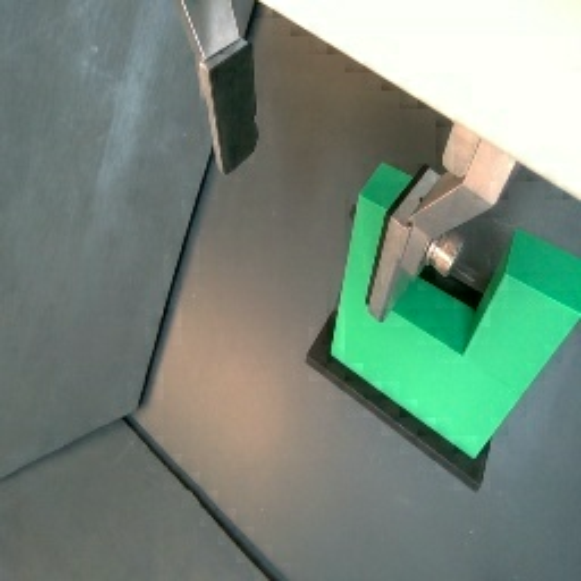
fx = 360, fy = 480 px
1. camera to the spot at 103,489 distance pls
(Unit: cm) Digits only.
32.7
2. Seen from the camera, which is farther off, the spot at 523,470 or the spot at 182,380?
spot at 182,380
3. Could you estimate how far the spot at 203,194 is from the camera (cm)? Digits only.
32.8
4. Is the spot at 180,452 out past 57 cm from the camera?
Nope
5. Quick one: depth of the spot at 100,135 (cm)? Digits only.
28.8
6. Measure the spot at 207,314 to the spot at 100,135, straight line. (Unit: cm) Digits only.
14.3
